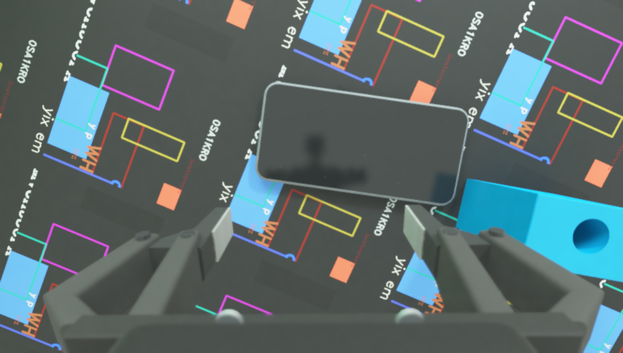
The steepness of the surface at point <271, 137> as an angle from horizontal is 0°.
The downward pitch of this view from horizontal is 84°.
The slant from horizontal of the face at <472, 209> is 90°.
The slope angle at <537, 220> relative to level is 0°.
